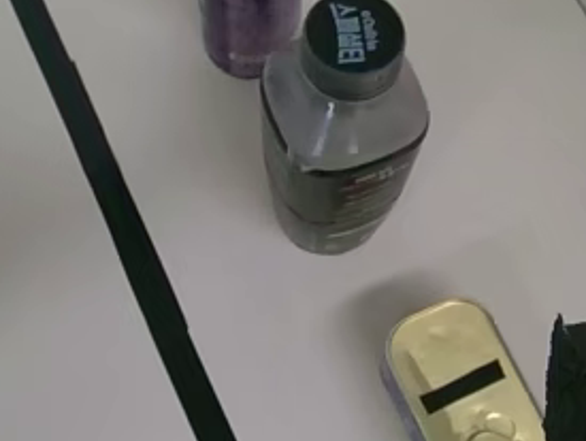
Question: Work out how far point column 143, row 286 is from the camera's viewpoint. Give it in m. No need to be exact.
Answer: 0.45 m or so.

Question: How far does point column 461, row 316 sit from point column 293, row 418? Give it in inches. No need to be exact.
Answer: Close to 4 in.

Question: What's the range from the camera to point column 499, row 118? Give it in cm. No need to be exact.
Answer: Roughly 50 cm.

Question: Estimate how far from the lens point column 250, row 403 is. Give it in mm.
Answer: Close to 431 mm.

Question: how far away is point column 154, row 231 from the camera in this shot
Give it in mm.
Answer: Point column 154, row 231 sits about 466 mm away.

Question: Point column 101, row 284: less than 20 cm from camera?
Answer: no

